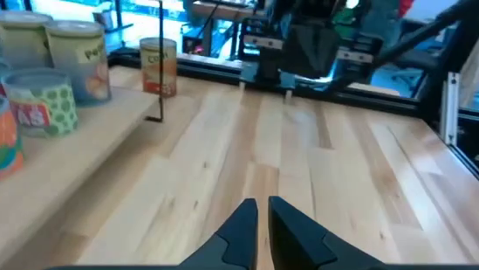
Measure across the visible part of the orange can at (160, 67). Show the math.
True size ≈ 6.1 cm
Edges: (141, 67), (175, 67)
Size in the image = 175 − 141 = 34 px
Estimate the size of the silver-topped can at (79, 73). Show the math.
True size ≈ 10.5 cm
Edges: (73, 21), (84, 104)
Size in the image = √((84 − 73)² + (104 − 21)²) = 84 px
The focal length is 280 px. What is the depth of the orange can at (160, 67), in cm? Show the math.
Distance = focal length × true size / size in the image = 280 × 6.1 / 34 = 50.2 cm
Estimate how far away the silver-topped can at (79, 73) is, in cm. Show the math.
Distance = focal length × true size / size in the image = 280 × 10.5 / 84 = 35.0 cm
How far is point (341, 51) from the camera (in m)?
0.374
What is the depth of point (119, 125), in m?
0.361
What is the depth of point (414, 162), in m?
0.474
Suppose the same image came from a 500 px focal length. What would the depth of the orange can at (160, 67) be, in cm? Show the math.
Distance = focal length × true size / size in the image = 500 × 6.1 / 34 = 89.7 cm
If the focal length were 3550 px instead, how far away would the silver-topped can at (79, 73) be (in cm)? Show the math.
Distance = focal length × true size / size in the image = 3550 × 10.5 / 84 = 443.8 cm
